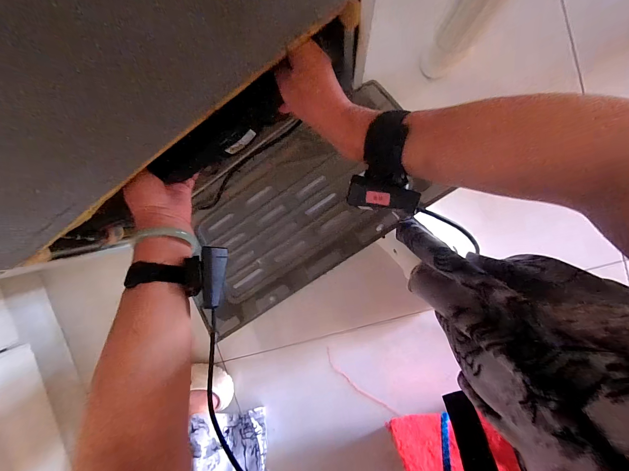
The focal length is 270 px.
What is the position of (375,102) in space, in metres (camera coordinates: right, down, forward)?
(0.109, -0.236, 0.487)

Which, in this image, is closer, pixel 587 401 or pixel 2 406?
pixel 587 401

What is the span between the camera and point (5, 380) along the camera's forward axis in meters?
0.512

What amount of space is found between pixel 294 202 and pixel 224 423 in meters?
0.455

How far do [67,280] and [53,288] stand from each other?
40 millimetres

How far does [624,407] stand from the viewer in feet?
0.274

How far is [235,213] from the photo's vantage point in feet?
1.827

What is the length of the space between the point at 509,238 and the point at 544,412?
445 mm

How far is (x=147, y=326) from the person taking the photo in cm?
26.8

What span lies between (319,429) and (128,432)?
1.615ft

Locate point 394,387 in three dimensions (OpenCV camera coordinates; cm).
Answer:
(17.0, 32.1, 58.0)

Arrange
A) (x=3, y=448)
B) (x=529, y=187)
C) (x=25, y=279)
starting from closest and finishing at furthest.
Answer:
(x=529, y=187) → (x=3, y=448) → (x=25, y=279)

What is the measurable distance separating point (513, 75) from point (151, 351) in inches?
30.51

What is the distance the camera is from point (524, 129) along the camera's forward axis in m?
0.205

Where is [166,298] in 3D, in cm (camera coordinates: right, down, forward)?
(-15.7, 6.6, 29.0)

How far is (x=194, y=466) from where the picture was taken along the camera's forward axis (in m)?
0.455

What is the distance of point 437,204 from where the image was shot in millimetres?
546

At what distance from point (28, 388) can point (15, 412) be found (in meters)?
0.038

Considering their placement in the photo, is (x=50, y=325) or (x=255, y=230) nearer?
(x=255, y=230)

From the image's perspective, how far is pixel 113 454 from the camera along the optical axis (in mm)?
205

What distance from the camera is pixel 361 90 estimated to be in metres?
0.498

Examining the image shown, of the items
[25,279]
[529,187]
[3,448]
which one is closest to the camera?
[529,187]
